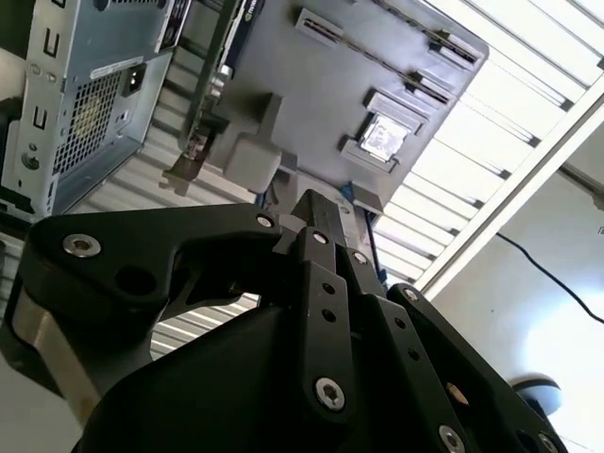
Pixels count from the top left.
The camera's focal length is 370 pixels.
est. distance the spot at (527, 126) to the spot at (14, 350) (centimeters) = 40.7
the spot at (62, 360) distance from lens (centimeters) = 6.6
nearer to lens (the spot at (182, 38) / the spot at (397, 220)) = spot at (182, 38)
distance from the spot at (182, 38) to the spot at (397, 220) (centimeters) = 27.5
